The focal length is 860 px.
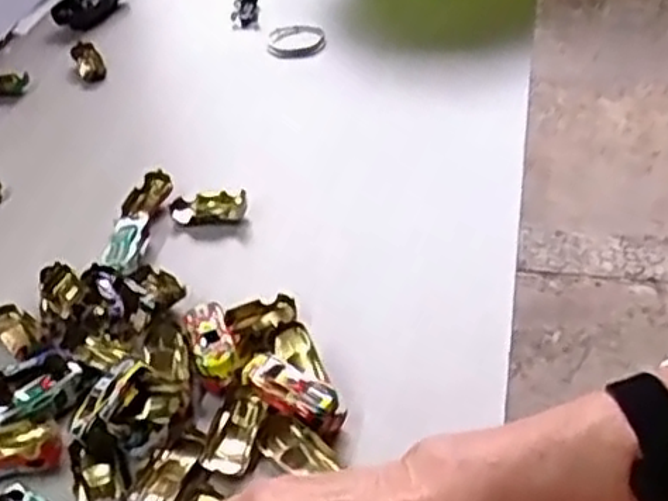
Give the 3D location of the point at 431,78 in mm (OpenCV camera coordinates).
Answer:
(92, -164, 847)

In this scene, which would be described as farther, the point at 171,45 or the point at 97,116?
the point at 171,45

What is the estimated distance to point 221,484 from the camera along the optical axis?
0.477 m

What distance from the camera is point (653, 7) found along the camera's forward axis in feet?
8.811

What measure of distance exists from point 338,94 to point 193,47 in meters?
0.183

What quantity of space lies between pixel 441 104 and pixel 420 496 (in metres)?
0.536

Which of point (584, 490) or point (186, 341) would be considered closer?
point (584, 490)

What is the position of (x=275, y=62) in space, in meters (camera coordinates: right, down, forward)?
(-0.062, -0.197, 0.915)

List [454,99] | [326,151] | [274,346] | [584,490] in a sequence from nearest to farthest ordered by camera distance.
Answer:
[584,490] → [274,346] → [454,99] → [326,151]

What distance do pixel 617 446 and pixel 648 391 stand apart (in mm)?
36

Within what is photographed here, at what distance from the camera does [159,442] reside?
19.78 inches

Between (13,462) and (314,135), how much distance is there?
0.525 metres

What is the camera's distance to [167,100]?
3.026 feet

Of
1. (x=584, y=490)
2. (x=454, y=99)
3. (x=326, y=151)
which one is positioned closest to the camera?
(x=584, y=490)

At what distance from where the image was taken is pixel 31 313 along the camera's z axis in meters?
0.599

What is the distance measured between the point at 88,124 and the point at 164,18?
0.223 m

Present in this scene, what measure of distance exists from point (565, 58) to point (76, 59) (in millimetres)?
1917

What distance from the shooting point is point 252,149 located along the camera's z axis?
94.6 cm

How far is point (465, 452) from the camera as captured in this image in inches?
14.86

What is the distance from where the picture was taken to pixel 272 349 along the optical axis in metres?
0.547

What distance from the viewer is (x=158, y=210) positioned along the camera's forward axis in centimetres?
69.3

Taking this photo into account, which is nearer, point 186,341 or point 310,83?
point 186,341

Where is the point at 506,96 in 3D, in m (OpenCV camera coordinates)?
(0.153, -0.137, 0.800)
